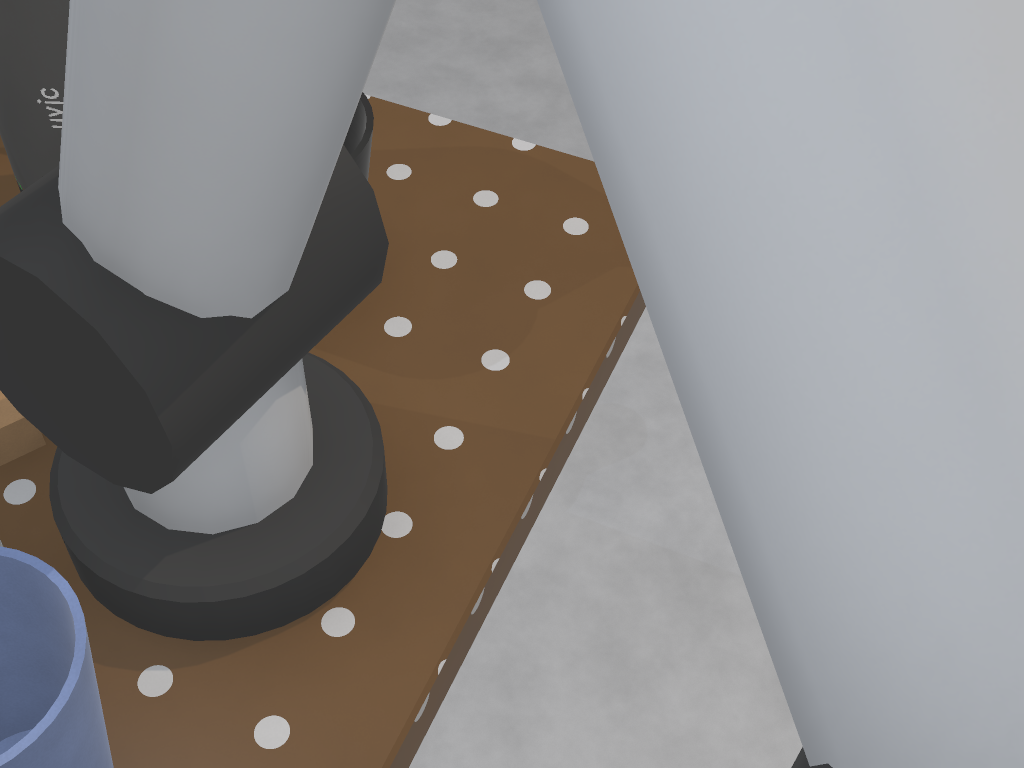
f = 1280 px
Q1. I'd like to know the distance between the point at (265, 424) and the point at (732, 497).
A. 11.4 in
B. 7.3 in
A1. A. 11.4 in

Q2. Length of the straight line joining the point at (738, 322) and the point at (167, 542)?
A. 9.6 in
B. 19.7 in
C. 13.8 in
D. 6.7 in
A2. C. 13.8 in

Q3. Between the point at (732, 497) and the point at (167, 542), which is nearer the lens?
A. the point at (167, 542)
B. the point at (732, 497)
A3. B. the point at (732, 497)

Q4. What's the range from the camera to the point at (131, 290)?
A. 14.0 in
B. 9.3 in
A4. A. 14.0 in

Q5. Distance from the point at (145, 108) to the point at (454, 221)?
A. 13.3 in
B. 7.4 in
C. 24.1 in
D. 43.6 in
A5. A. 13.3 in

